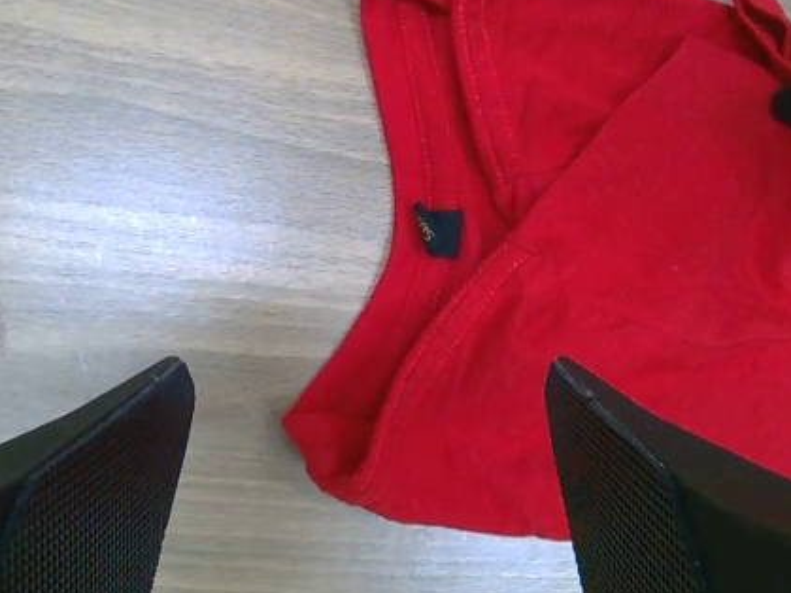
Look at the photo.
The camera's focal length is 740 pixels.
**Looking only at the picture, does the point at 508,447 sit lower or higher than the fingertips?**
lower

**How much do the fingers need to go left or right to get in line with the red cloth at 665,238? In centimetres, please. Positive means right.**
10.2

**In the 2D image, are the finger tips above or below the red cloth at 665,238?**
below

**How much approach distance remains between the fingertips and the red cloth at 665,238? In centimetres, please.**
9.7

